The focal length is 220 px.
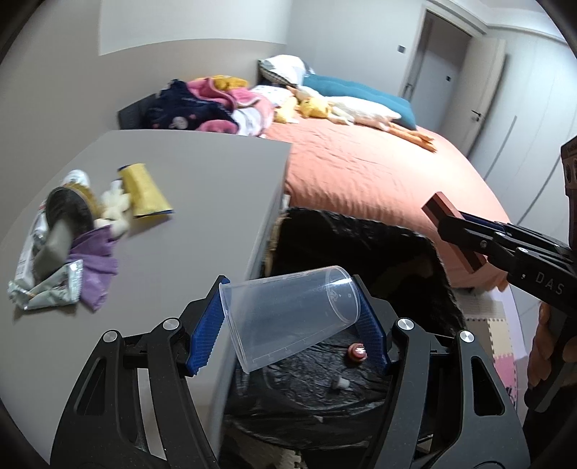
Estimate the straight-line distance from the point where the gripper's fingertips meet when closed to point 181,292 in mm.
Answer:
110

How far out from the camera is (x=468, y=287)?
1.031 m

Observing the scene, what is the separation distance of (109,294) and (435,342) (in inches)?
9.90

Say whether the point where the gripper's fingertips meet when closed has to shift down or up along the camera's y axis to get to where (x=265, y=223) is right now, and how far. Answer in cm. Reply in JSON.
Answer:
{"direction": "up", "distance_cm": 4.1}

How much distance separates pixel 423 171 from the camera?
41.19 inches

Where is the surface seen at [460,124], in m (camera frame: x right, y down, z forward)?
(2.254, -1.381, 2.022)

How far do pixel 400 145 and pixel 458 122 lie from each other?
6.460 ft

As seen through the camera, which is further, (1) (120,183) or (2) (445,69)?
(2) (445,69)

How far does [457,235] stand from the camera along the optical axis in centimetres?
11.7

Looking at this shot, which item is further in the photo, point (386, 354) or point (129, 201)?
point (129, 201)

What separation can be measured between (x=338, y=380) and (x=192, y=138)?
1.795ft

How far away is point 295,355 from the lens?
0.411m

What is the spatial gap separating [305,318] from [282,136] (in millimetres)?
1077

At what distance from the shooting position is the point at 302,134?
109.9 centimetres

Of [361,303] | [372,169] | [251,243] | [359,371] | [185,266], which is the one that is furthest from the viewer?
[372,169]

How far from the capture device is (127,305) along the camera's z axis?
156 millimetres

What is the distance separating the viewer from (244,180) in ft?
0.981

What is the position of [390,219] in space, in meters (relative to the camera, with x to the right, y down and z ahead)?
(0.404, -0.038, 0.825)

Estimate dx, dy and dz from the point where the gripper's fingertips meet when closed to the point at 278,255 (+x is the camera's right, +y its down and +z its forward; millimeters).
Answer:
(-21, 16, 301)

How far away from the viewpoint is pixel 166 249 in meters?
0.206

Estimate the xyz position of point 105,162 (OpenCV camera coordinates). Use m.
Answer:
(-0.350, -0.127, 0.301)

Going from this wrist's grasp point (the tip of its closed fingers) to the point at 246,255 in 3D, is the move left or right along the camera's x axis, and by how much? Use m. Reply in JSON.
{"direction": "left", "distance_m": 0.042}

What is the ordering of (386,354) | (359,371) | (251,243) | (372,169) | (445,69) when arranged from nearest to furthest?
(386,354) < (251,243) < (359,371) < (372,169) < (445,69)

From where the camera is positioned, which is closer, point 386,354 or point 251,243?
point 386,354

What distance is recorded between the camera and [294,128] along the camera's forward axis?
1.141 meters

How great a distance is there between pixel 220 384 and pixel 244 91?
938 mm

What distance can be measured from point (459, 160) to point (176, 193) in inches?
76.97
